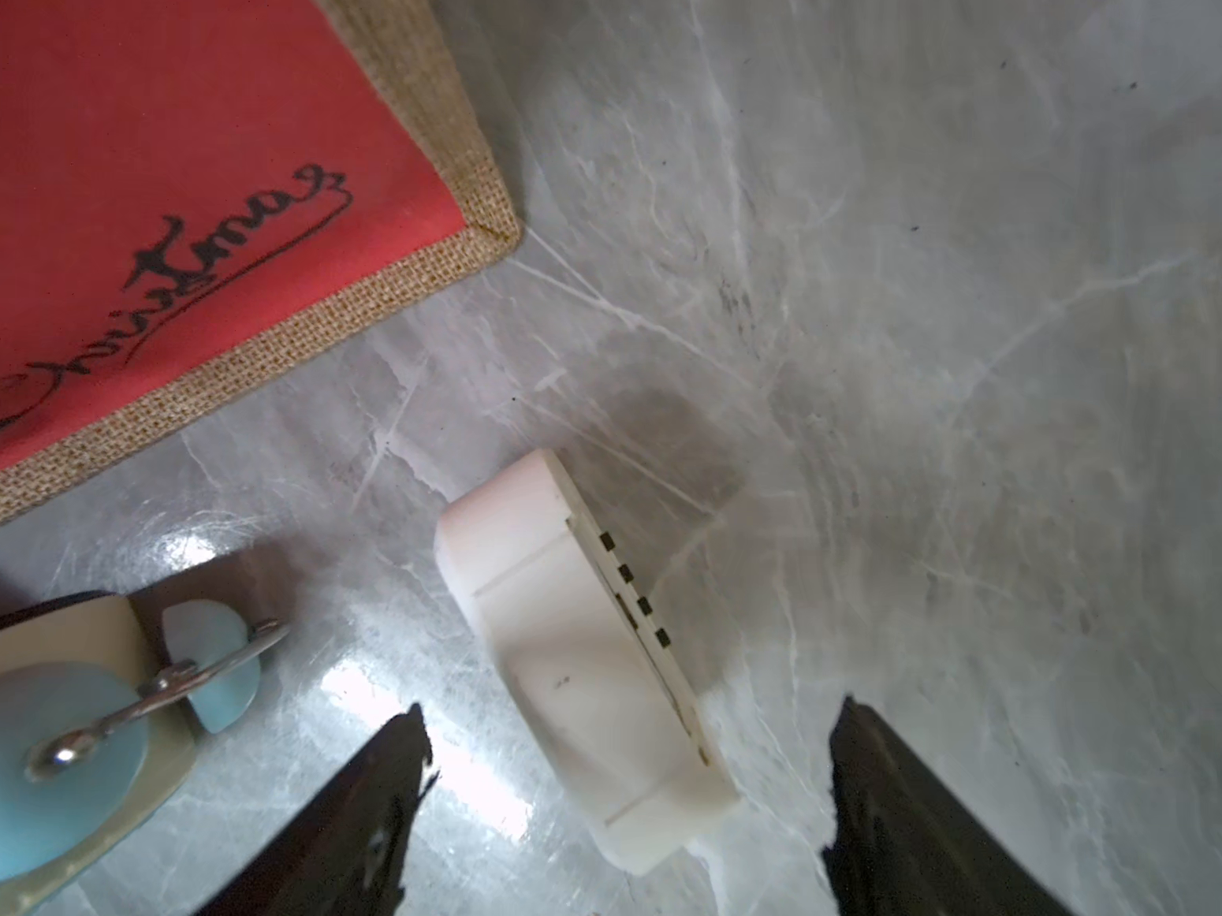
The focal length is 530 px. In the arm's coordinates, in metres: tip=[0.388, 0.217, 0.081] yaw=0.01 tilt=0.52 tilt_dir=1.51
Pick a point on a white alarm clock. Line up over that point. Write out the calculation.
White alarm clock: at (575, 657)
Going straight down, the gripper lands at: (616, 704)
Gap right in the picture ≈ -0.008 m
Gap up in the picture ≈ 0.009 m
Picture right, in the arm's axes = (cos(yaw), sin(yaw)) = (cos(0.01), sin(0.01)) = (1.000, 0.010)
Picture up, in the arm's axes = (-sin(yaw), cos(yaw)) = (-0.010, 1.000)
Move = gap right × picture right + gap up × picture up = -0.008 × (1.000, 0.010) + 0.009 × (-0.010, 1.000) = (-0.008, 0.009) m
Goal = tip + move = (0.388, 0.217) + (-0.008, 0.009) = (0.380, 0.226) m
Distance to move = √((-0.008)² + 0.009²) = 0.012 m
Lined up before the move (within 0.02 m)? 0.012 < 0.02, so yes
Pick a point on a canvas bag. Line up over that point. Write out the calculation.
Canvas bag: at (150, 175)
Going straight down, the gripper lands at: (616, 704)
Gap right in the picture ≈ -0.081 m
Gap up in the picture ≈ 0.092 m
Picture right, in the arm's axes = (cos(yaw), sin(yaw)) = (cos(0.01), sin(0.01)) = (1.000, 0.010)
Picture up, in the arm's axes = (-sin(yaw), cos(yaw)) = (-0.010, 1.000)
Move = gap right × picture right + gap up × picture up = -0.081 × (1.000, 0.010) + 0.092 × (-0.010, 1.000) = (-0.082, 0.091) m
Goal = tip + move = (0.388, 0.217) + (-0.082, 0.091) = (0.306, 0.308) m
Distance to move = √((-0.082)² + 0.091²) = 0.122 m
Lined up before the move (within 0.02 m)? 0.122 ≥ 0.02, so no
